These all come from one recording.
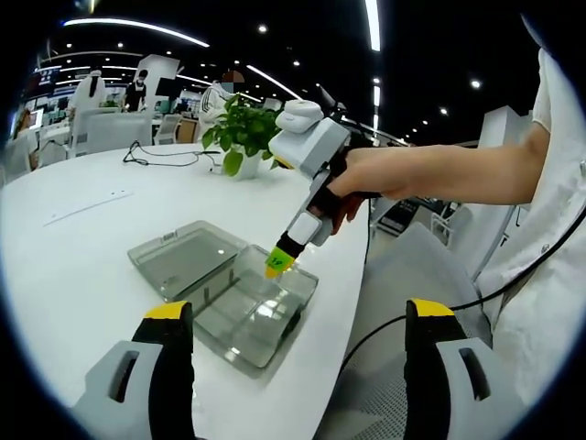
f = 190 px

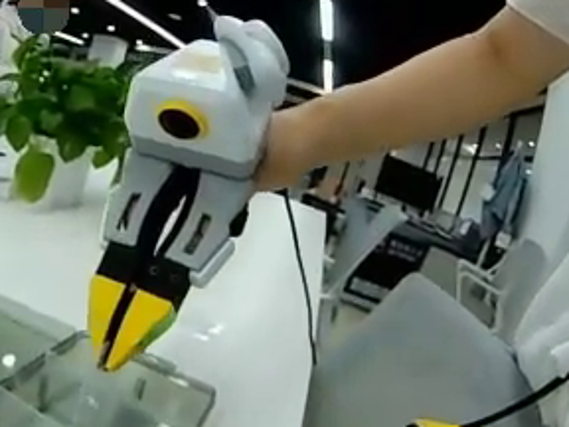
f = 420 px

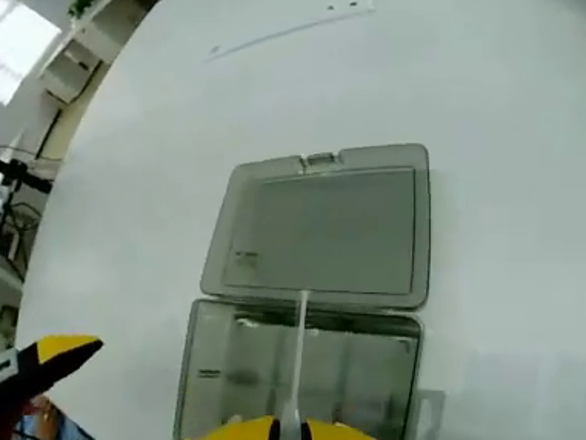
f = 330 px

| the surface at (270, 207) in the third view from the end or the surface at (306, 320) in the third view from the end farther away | The surface at (270, 207) in the third view from the end |
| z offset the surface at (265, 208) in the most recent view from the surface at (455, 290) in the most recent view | 0.065 meters |
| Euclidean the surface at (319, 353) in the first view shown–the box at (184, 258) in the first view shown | 0.224 meters |
